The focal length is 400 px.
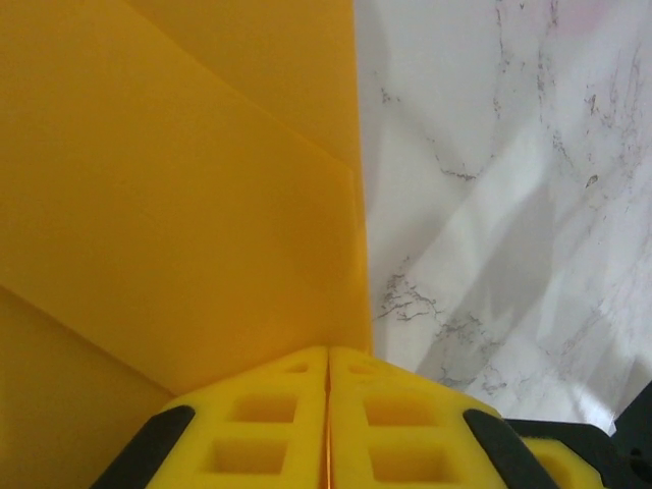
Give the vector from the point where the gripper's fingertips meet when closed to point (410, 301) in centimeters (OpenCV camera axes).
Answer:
(2.3, -1.3, 1.7)

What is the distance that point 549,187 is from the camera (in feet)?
0.515

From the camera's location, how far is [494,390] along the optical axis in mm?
180

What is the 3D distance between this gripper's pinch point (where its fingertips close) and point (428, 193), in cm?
5.0

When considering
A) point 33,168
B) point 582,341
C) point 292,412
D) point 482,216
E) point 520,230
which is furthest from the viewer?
point 582,341

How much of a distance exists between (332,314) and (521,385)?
6.52 inches

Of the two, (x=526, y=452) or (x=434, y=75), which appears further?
(x=434, y=75)

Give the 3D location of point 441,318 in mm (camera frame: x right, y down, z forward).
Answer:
(37, 24, 127)

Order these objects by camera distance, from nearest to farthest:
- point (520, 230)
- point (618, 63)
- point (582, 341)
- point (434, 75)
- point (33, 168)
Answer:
point (33, 168)
point (434, 75)
point (520, 230)
point (618, 63)
point (582, 341)

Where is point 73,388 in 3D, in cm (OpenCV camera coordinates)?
(-3.6, 2.1, 5.7)

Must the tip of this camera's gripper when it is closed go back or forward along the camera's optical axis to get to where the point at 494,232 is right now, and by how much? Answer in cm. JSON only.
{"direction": "forward", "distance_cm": 4.0}

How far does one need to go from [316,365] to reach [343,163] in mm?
40

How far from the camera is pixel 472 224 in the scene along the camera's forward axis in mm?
124

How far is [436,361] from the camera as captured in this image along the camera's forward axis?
13.3 cm

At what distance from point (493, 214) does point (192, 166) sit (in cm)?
10.5

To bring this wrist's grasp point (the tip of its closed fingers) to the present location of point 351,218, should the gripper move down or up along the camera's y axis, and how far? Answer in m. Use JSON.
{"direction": "up", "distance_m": 0.035}

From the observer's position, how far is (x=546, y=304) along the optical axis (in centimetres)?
19.6

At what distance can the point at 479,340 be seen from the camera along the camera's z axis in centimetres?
15.2

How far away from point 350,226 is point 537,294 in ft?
0.457

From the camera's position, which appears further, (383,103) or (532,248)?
(532,248)

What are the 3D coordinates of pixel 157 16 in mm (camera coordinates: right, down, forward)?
(-21, -29, 50)

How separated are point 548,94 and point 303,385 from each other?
0.417 feet

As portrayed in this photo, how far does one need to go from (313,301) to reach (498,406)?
0.154m

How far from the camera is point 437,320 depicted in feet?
0.412

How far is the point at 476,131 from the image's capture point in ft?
0.363

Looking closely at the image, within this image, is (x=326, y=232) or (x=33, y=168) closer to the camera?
(x=33, y=168)

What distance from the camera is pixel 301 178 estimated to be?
7.1 centimetres
